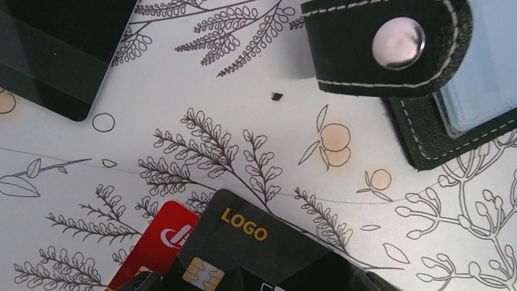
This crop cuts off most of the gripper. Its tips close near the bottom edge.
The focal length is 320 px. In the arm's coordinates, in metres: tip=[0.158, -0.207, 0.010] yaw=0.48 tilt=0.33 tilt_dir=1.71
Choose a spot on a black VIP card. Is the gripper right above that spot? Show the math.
Black VIP card: pixel (257, 282)
Going straight down, the gripper lands at: (257, 281)
Offset right in the picture: about 0.001 m
Offset up in the picture: about 0.000 m
Picture right, in the arm's axes = (cos(yaw), sin(yaw)) = (cos(0.48), sin(0.48)) = (0.887, 0.462)
Picture up, in the arm's axes = (-sin(yaw), cos(yaw)) = (-0.462, 0.887)
Move = offset right * picture right + offset up * picture up = 0.001 * (0.887, 0.462) + 0.000 * (-0.462, 0.887) = (0.001, 0.000) m
Target = tip + move = (0.158, -0.207) + (0.001, 0.000) = (0.159, -0.207) m
Length of the move = sqrt(0.001^2 + 0.000^2) = 0.001 m
Lined up (within 0.02 m)? 0.001 < 0.02, so yes
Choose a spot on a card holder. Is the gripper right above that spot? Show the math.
Card holder: pixel (453, 58)
Going straight down, the gripper lands at: (257, 281)
Offset right in the picture: about 0.035 m
Offset up in the picture: about 0.060 m
Picture right, in the arm's axes = (cos(yaw), sin(yaw)) = (cos(0.48), sin(0.48)) = (0.887, 0.462)
Picture up, in the arm's axes = (-sin(yaw), cos(yaw)) = (-0.462, 0.887)
Move = offset right * picture right + offset up * picture up = 0.035 * (0.887, 0.462) + 0.060 * (-0.462, 0.887) = (0.003, 0.069) m
Target = tip + move = (0.158, -0.207) + (0.003, 0.069) = (0.161, -0.138) m
Length of the move = sqrt(0.003^2 + 0.069^2) = 0.069 m
Lined up (within 0.02 m)? 0.069 >= 0.02, so no
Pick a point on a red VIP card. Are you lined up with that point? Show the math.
Red VIP card: pixel (151, 256)
Going straight down, the gripper lands at: (257, 281)
Offset right in the picture: about -0.032 m
Offset up in the picture: about 0.010 m
Picture right, in the arm's axes = (cos(yaw), sin(yaw)) = (cos(0.48), sin(0.48)) = (0.887, 0.462)
Picture up, in the arm's axes = (-sin(yaw), cos(yaw)) = (-0.462, 0.887)
Move = offset right * picture right + offset up * picture up = -0.032 * (0.887, 0.462) + 0.010 * (-0.462, 0.887) = (-0.033, -0.006) m
Target = tip + move = (0.158, -0.207) + (-0.033, -0.006) = (0.125, -0.213) m
Length of the move = sqrt((-0.033)^2 + (-0.006)^2) = 0.034 m
Lined up (within 0.02 m)? 0.034 >= 0.02, so no
